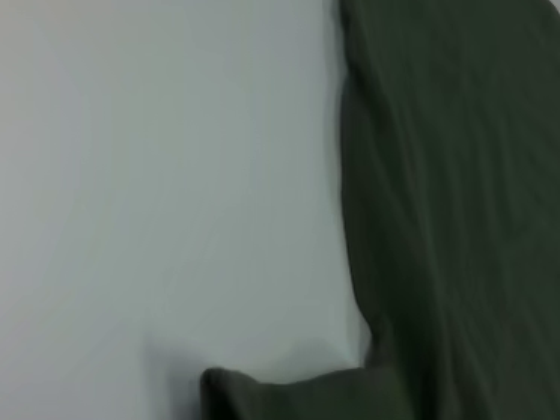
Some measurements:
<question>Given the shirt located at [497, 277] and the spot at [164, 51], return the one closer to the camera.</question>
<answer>spot at [164, 51]</answer>
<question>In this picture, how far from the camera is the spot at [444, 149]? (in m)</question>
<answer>0.400</answer>
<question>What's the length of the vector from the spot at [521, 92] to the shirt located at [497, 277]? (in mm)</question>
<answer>174</answer>
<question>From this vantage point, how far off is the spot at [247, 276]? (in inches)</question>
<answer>10.1</answer>
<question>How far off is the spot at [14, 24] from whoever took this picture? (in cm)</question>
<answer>23.0</answer>
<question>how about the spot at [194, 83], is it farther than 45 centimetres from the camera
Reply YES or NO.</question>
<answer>NO</answer>
